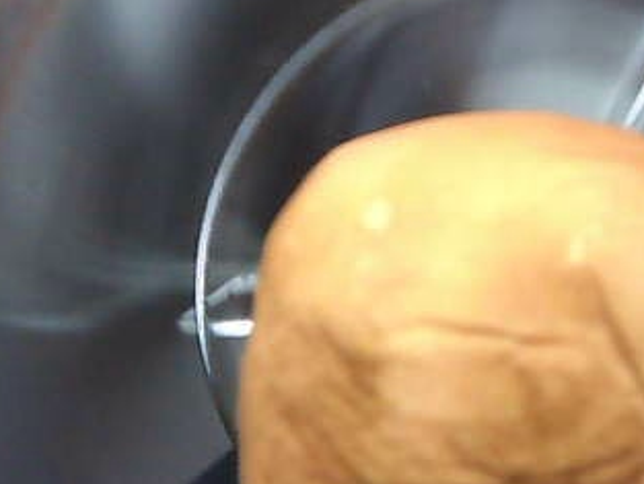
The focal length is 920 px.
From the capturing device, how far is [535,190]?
0.264ft

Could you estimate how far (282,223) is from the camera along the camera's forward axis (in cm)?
9.1

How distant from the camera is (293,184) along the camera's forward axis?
0.174 m

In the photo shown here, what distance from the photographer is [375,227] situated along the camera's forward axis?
0.270 feet

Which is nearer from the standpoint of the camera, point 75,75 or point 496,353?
point 496,353

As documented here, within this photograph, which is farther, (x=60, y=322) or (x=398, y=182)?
(x=60, y=322)

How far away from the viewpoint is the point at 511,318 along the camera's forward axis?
2.98 inches

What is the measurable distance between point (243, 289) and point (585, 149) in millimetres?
94

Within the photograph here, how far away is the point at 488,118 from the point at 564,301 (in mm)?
24

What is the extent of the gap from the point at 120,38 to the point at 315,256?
0.080 meters

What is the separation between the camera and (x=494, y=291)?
0.252ft

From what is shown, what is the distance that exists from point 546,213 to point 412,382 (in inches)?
0.74

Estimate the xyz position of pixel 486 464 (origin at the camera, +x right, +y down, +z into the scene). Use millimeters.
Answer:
(13, 18, 75)

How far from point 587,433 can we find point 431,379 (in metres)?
0.014

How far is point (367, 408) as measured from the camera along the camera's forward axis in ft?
0.254

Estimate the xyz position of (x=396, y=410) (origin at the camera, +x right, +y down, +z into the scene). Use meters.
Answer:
(0.006, 0.014, 0.076)

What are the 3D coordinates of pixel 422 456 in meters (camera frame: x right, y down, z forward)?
(0.008, 0.017, 0.075)

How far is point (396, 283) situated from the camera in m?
0.079

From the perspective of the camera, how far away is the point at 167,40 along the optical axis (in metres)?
0.154
